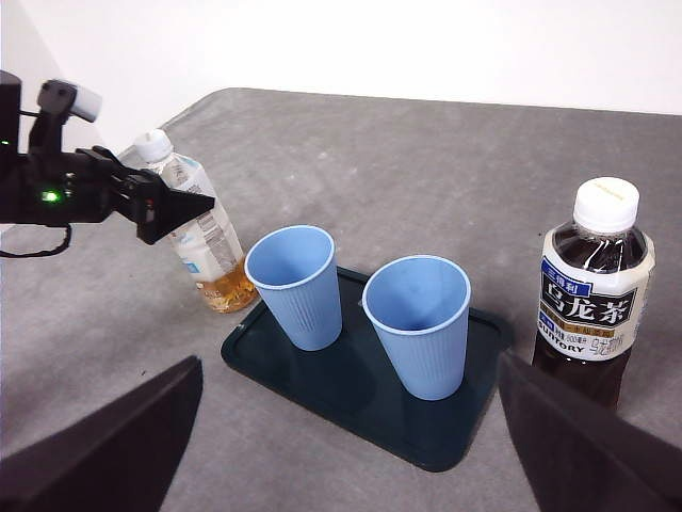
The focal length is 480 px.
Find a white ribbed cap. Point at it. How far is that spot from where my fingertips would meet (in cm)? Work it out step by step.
Where the fingertips would meet: pixel (353, 369), depth ≈ 12.3 cm
White ribbed cap: pixel (607, 202), depth ≈ 26.0 cm
Forward = object depth - fingertip depth = 26.0 - 12.3 = 13.7 cm
Right of the fingertips ≈ 13.8 cm
Down from the fingertips ≈ -5.8 cm
Total distance = √(forward² + right² + down²) = √(13.7² + 13.8² + (-5.8)²) = 20.3 cm
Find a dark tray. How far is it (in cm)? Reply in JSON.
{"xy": [346, 383], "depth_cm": 44.5}
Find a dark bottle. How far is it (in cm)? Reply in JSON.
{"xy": [598, 258], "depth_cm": 26.7}
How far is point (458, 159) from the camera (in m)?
0.678
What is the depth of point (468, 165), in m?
0.662
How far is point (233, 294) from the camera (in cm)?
53.2
